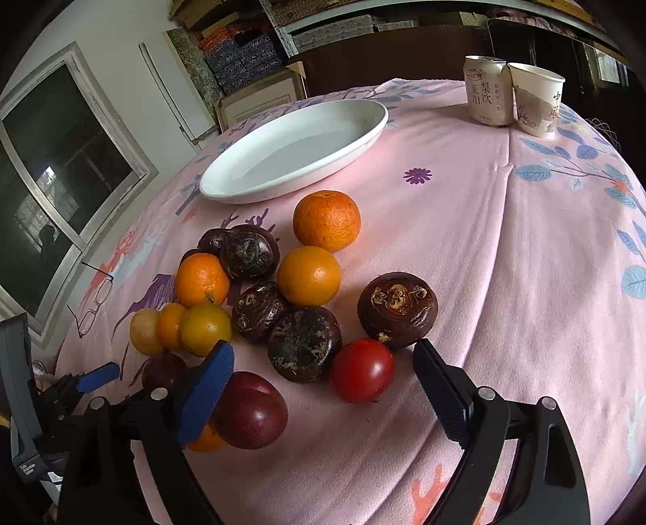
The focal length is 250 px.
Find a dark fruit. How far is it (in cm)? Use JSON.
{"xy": [303, 343], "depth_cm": 12.0}
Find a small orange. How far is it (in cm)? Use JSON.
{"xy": [326, 217], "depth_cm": 15.1}
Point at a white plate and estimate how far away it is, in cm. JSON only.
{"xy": [299, 148], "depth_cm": 31.8}
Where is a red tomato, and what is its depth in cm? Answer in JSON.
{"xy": [362, 370], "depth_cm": 9.9}
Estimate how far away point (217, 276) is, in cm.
16.9
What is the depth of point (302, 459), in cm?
10.0
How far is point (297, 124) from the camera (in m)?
0.353
